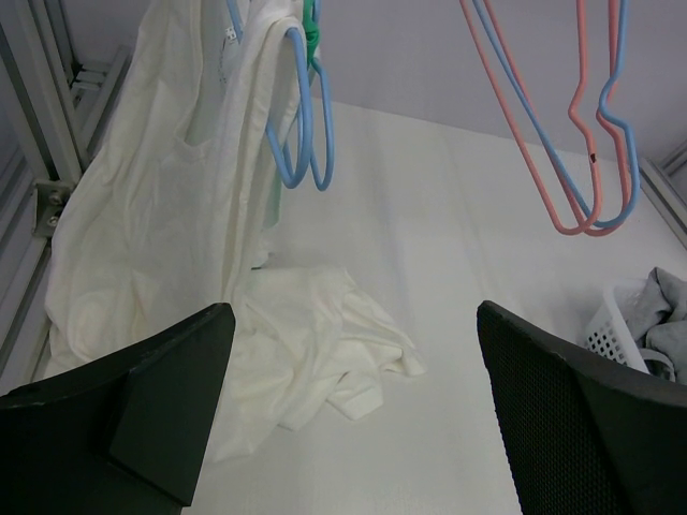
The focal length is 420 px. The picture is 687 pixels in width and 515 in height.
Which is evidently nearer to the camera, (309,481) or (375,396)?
(309,481)

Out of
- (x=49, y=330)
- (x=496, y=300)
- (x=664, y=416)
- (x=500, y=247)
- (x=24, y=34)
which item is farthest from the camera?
(x=500, y=247)

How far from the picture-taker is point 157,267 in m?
0.353

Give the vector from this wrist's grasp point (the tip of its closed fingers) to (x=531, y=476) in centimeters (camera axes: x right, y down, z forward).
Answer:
(4.4, 3.5, -4.6)

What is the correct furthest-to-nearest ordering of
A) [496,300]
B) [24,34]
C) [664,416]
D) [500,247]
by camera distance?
[500,247], [496,300], [24,34], [664,416]

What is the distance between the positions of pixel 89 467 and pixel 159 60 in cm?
42.0

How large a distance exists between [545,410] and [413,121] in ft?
2.487

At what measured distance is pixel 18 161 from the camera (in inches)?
19.53

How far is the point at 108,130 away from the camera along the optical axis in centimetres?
42.7

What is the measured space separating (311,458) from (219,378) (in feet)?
1.001

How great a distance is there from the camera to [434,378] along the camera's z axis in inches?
19.18

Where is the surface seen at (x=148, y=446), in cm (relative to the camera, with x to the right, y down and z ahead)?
(-4.4, 4.1, 9.1)

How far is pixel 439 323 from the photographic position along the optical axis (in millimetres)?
535

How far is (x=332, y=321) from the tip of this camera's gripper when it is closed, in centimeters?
30.7

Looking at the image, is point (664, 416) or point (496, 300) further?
point (496, 300)

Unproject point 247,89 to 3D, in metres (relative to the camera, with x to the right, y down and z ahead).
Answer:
(-0.042, -0.069, 0.171)

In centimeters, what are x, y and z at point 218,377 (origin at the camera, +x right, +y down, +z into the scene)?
(-4.2, 3.8, 13.4)

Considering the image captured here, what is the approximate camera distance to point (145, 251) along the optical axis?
361 millimetres

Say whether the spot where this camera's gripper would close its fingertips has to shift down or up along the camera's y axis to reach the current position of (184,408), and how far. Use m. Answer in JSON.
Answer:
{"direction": "down", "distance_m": 0.020}

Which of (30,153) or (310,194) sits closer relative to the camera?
(30,153)

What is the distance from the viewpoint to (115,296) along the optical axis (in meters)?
0.369

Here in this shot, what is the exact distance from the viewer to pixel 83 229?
15.67 inches

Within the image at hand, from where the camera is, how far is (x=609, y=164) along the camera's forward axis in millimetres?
911

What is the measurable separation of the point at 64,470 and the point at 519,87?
821 millimetres

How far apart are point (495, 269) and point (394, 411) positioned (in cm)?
28.1

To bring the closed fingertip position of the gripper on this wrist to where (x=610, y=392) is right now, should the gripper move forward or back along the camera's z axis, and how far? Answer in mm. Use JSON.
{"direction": "back", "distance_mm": 78}

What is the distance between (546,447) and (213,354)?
3.73 inches
